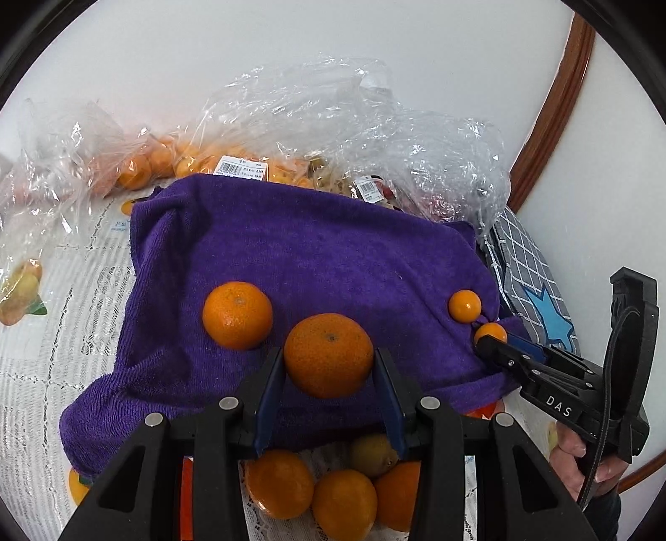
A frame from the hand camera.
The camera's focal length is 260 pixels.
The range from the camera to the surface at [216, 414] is 65 mm.
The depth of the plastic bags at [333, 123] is 312 mm.
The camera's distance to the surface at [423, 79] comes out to 334 mm.
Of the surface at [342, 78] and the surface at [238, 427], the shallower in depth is the surface at [238, 427].
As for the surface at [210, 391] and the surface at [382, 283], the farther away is the surface at [382, 283].
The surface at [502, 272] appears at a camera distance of 314 mm.
